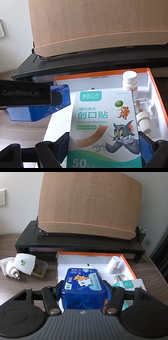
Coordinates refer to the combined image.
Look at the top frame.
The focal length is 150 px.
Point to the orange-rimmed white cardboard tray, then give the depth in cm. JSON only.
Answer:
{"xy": [166, 119], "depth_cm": 19.9}

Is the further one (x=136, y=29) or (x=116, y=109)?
(x=136, y=29)

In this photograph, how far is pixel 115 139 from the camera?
12.0 centimetres

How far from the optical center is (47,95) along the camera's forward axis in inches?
4.87

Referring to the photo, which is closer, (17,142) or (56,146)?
(56,146)

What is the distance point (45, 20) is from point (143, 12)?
26.2 cm

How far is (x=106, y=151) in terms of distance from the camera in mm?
113

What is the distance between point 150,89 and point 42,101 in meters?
0.256

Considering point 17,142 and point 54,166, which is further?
point 17,142

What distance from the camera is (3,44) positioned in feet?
1.942

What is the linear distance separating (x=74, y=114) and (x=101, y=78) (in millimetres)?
218

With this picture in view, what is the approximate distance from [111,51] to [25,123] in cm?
27.4

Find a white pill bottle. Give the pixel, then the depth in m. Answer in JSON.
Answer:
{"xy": [130, 83], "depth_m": 0.290}

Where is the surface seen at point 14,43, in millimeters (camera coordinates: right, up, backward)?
(-305, 179, -583)

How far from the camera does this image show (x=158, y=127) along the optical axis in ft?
0.756

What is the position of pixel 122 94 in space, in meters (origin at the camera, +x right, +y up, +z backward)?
(0.041, -0.011, -0.157)

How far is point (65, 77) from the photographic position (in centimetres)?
36.9

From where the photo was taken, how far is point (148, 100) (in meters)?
0.272

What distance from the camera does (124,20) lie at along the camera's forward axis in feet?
1.133
